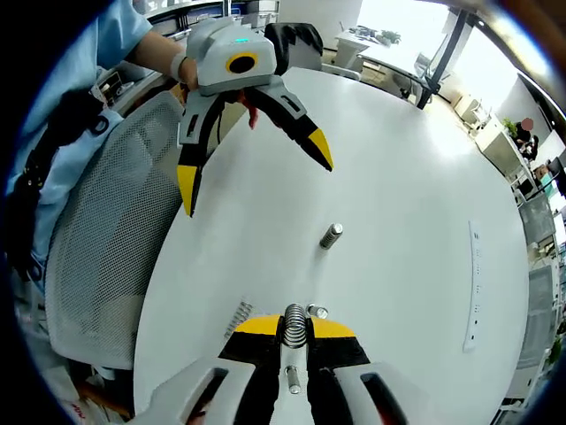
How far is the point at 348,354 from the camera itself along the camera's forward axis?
0.208 feet

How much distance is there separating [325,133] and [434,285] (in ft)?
1.144

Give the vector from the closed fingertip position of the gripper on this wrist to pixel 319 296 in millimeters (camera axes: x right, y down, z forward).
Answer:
(32, 26, 99)

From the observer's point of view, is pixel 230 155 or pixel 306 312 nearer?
pixel 306 312

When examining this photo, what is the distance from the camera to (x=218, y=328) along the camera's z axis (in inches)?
7.82

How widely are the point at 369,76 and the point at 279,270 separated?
3.240m

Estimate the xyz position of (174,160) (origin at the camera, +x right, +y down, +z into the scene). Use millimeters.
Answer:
(-201, -113, 264)

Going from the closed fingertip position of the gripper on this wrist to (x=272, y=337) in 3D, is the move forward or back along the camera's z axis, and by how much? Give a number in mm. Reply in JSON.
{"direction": "back", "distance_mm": 48}

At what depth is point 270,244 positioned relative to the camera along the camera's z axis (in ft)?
0.807

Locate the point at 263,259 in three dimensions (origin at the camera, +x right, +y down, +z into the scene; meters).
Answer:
(-0.037, 0.043, 0.237)

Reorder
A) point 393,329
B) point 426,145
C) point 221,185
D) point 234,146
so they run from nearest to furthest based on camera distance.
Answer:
point 393,329 → point 221,185 → point 234,146 → point 426,145

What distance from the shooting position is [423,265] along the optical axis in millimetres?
249

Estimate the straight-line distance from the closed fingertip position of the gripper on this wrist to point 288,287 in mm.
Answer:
102

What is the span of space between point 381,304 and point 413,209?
180mm

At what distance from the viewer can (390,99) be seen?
0.459 metres

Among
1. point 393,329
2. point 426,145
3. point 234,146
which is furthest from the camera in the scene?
point 426,145

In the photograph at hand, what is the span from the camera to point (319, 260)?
0.795 ft

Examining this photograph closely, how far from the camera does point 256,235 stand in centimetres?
24.9

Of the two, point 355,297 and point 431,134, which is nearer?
point 355,297

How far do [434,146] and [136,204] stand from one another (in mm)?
695

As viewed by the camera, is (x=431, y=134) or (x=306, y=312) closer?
(x=306, y=312)

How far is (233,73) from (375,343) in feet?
1.151

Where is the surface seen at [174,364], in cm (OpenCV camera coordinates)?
(-16.1, 18.9, 16.8)

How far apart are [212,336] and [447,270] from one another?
0.389m

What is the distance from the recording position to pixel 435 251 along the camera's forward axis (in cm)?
26.0

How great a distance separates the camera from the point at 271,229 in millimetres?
254

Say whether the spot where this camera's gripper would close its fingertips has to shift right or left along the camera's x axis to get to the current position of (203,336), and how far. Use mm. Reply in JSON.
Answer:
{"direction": "left", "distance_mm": 116}
